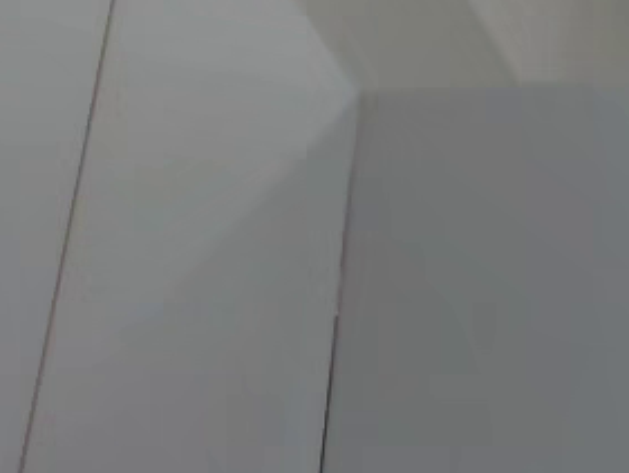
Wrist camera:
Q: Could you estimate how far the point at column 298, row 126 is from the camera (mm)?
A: I'd say 1154 millimeters.
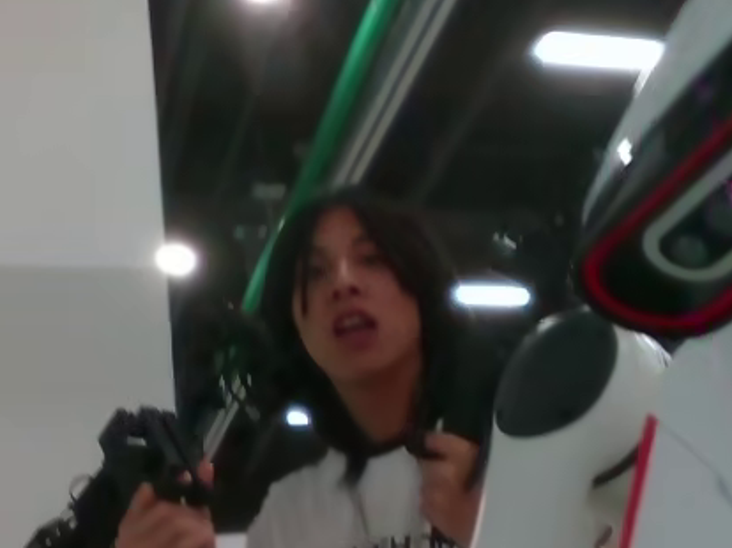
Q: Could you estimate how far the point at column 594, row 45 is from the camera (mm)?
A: I'd say 4503 millimeters.
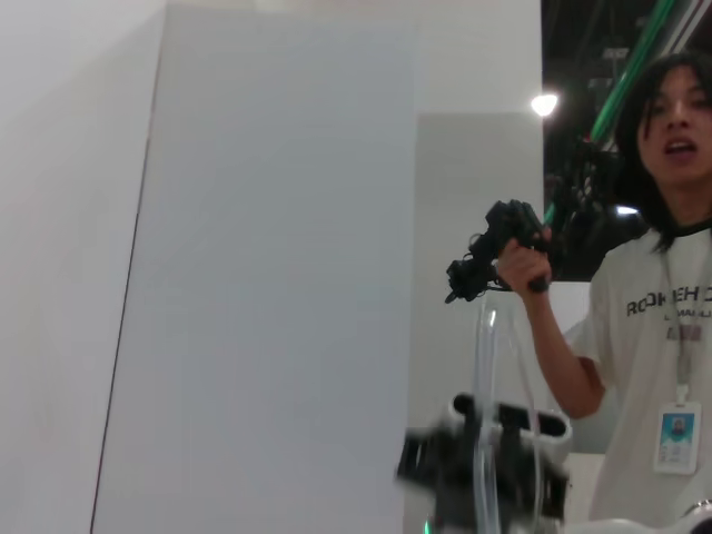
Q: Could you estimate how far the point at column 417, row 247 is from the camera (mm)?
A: I'd say 1918 millimeters.
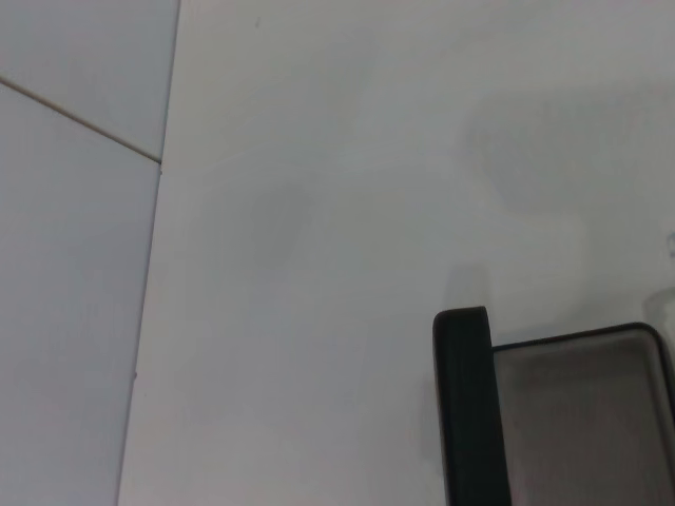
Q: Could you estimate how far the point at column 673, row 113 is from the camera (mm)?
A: I'd say 292 millimeters.
